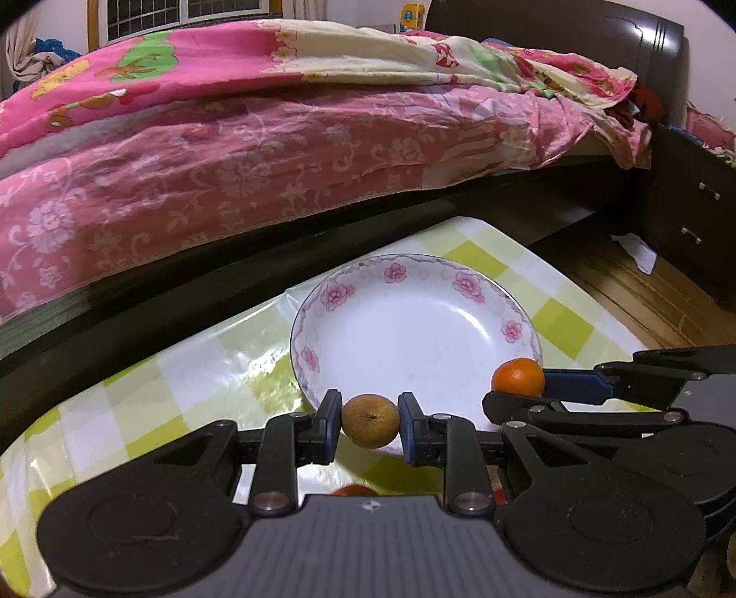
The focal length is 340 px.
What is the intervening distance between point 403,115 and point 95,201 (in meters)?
0.286

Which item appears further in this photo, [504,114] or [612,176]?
[612,176]

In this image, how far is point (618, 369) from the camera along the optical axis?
137 millimetres

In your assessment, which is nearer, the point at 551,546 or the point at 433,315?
the point at 551,546

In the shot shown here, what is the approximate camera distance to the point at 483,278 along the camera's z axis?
28.4 centimetres

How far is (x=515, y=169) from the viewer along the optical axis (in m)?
0.450

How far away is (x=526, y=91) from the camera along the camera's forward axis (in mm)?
472

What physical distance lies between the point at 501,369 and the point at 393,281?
147 mm

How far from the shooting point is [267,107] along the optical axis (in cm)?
23.9

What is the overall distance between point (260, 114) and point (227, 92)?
3.7 centimetres

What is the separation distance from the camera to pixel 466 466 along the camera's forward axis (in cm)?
7.5

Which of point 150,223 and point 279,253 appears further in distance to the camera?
point 279,253

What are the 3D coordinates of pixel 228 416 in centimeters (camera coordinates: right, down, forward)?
(-10.1, 7.1, 22.4)

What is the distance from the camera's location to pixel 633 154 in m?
0.682

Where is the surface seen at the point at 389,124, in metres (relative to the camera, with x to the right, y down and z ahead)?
(0.019, -0.184, 0.289)

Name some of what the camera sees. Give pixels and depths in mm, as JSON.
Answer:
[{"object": "bed", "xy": [285, 151], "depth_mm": 250}, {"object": "small brown fruit", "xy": [370, 421], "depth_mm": 135}, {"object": "shallow round plate", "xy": [416, 287], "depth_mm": 301}]

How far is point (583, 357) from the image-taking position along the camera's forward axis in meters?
0.266

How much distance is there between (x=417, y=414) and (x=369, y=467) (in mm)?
108
